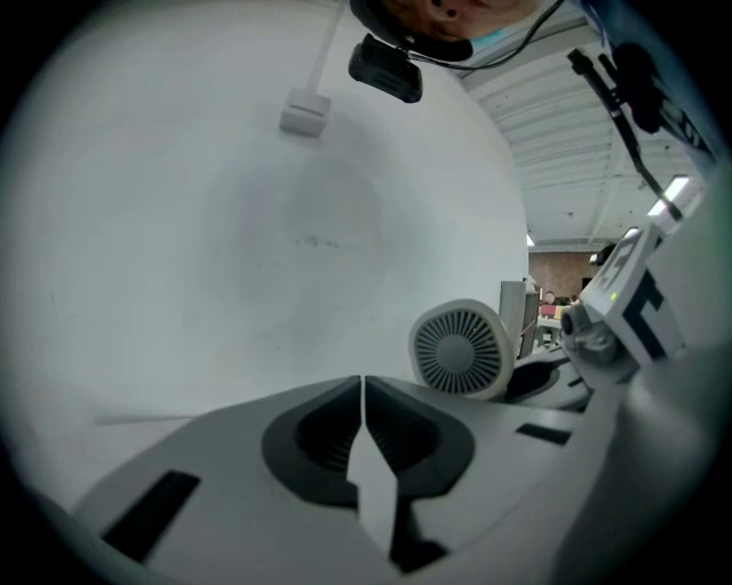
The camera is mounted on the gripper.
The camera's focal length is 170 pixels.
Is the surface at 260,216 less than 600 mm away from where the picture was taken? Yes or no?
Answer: yes
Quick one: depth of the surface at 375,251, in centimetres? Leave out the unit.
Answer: 35.5
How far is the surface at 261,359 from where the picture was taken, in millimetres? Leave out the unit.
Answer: 254
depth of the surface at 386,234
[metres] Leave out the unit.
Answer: 0.366
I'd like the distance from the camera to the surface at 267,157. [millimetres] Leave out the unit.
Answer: 223
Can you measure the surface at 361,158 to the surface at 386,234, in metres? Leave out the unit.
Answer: 0.179
